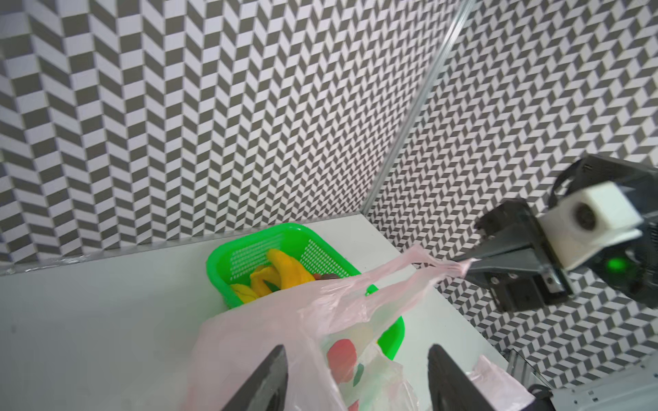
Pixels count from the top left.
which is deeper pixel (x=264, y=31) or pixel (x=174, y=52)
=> pixel (x=264, y=31)
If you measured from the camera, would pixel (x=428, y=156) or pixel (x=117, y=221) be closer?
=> pixel (x=117, y=221)
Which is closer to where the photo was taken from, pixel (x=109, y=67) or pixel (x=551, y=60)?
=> pixel (x=109, y=67)
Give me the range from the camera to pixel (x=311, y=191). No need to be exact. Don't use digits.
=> thirty inches
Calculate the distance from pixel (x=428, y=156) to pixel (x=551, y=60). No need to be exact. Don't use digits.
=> fifteen inches
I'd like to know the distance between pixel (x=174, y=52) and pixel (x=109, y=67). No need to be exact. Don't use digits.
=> three inches
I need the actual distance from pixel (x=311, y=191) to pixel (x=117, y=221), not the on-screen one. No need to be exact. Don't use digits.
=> eighteen inches
